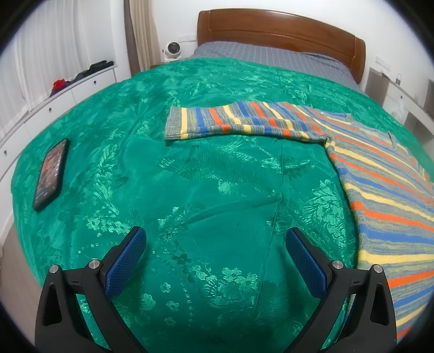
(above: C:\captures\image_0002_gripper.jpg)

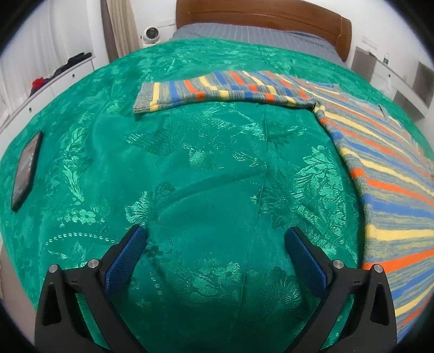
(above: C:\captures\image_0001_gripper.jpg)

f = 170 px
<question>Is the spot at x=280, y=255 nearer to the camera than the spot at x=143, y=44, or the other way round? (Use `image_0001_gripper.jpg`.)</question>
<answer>the spot at x=280, y=255</answer>
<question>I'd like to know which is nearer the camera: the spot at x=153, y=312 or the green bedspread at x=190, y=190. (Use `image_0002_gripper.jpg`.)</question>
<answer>the spot at x=153, y=312</answer>
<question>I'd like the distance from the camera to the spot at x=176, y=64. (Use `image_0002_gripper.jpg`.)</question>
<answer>~79.1 cm</answer>
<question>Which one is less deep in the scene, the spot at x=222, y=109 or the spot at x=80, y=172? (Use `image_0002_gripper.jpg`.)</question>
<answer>the spot at x=80, y=172</answer>
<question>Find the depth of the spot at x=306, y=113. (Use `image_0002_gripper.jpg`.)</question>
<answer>~27.9 cm</answer>
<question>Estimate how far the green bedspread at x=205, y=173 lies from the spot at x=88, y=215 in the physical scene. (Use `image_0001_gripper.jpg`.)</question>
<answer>~9.3 cm</answer>
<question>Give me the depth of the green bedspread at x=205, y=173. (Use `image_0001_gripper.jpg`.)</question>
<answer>~11.7 cm</answer>
